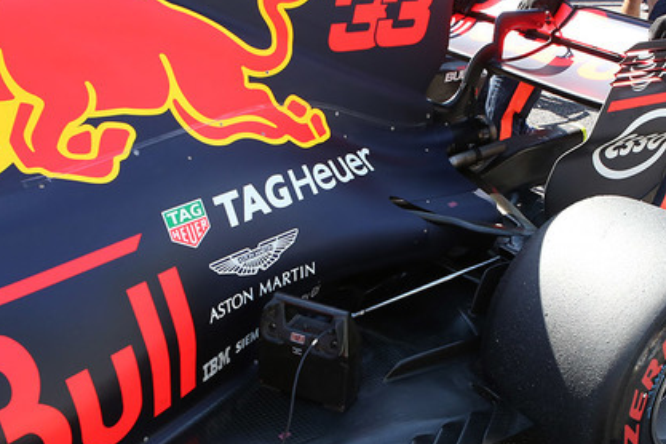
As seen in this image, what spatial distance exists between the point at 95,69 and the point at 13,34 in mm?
184

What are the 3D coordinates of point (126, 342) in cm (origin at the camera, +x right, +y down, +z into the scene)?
(-45, 27, 189)

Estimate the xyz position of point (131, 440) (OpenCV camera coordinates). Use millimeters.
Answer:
(-460, 501, 1958)

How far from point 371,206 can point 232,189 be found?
0.48m

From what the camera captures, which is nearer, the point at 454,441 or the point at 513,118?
the point at 454,441

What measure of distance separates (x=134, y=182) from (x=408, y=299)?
3.36 ft

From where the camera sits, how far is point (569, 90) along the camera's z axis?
2933 mm

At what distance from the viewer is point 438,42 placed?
2.83 m

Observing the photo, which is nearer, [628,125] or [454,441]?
[454,441]

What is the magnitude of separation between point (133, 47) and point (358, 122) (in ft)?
2.49

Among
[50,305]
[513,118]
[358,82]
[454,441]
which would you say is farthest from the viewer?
[513,118]

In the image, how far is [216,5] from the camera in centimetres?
226

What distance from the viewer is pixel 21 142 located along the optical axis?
1.90 metres

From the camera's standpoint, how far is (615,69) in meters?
3.01

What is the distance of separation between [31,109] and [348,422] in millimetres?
1062

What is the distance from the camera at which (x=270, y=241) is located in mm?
2193

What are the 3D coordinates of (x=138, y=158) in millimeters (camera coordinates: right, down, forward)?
(-454, -146, 2033)

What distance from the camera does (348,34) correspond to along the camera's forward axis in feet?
8.37

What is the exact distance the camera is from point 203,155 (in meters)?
2.14

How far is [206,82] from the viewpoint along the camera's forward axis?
2.22 meters

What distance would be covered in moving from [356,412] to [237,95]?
0.89m

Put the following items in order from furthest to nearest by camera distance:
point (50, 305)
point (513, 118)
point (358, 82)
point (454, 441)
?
1. point (513, 118)
2. point (358, 82)
3. point (454, 441)
4. point (50, 305)

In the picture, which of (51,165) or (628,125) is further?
(628,125)
